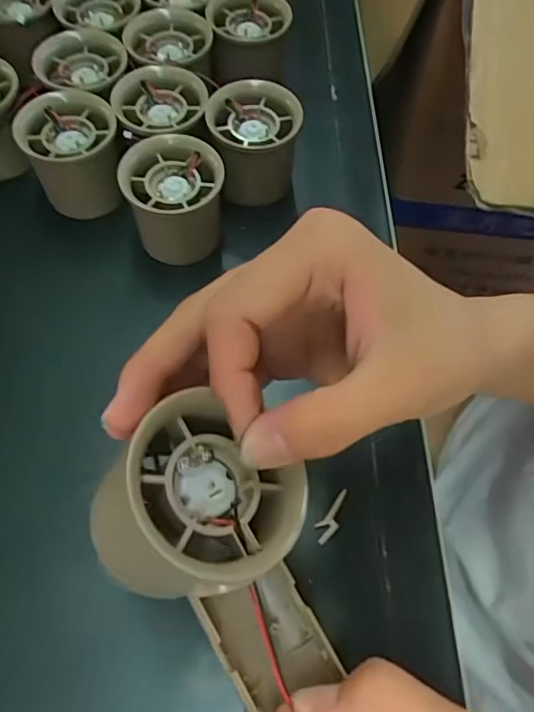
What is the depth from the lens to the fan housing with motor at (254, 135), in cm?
34.4
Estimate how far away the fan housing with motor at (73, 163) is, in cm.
33.7
